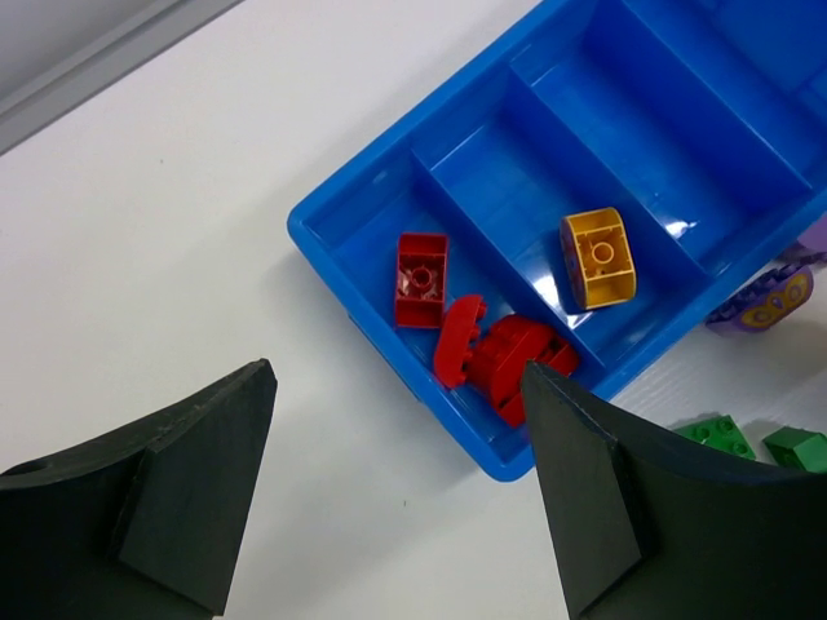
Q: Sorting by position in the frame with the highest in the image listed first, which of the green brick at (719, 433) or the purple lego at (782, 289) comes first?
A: The purple lego
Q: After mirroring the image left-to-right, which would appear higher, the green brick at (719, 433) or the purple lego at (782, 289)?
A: The purple lego
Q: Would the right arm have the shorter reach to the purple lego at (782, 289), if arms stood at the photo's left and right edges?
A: Yes
